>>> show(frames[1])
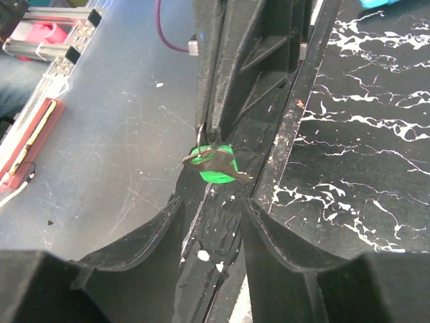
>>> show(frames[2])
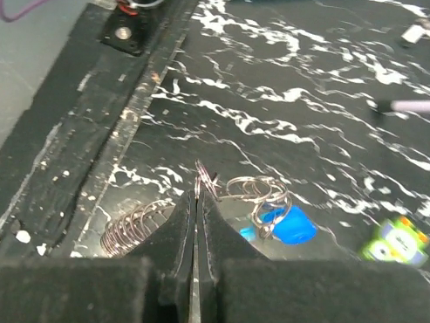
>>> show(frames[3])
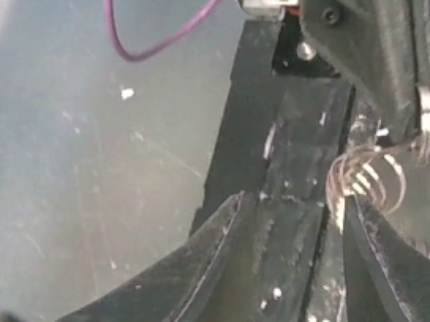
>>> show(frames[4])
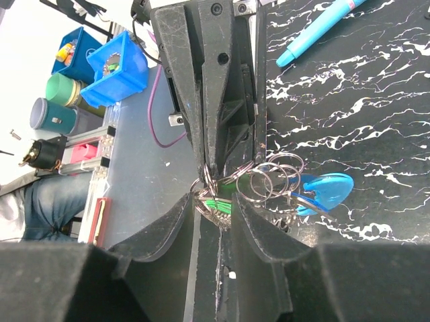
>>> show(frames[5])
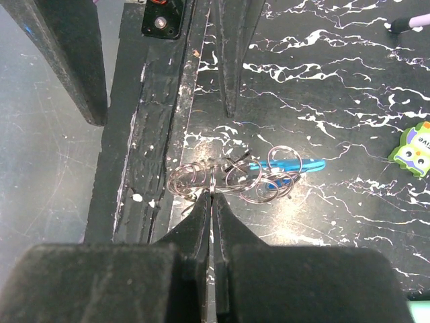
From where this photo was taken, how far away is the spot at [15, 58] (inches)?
19.8 inches
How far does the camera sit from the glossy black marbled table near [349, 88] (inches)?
15.9 inches
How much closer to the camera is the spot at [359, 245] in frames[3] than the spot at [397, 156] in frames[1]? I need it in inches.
9.6 inches
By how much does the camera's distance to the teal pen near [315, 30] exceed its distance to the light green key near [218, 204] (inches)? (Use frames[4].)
14.4 inches
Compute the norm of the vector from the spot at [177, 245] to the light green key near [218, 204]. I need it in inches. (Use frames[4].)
3.3 inches
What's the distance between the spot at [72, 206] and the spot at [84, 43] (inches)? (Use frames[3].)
7.4 inches
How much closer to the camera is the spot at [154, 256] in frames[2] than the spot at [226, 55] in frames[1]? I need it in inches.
1.9 inches
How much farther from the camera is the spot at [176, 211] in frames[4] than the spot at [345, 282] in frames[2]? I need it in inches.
3.1 inches
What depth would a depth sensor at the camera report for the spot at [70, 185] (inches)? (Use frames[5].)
18.8 inches
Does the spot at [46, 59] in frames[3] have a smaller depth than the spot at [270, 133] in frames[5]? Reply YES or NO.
NO
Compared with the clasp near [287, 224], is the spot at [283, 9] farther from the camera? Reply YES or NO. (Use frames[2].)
YES
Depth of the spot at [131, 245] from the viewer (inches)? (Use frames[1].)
3.3 inches
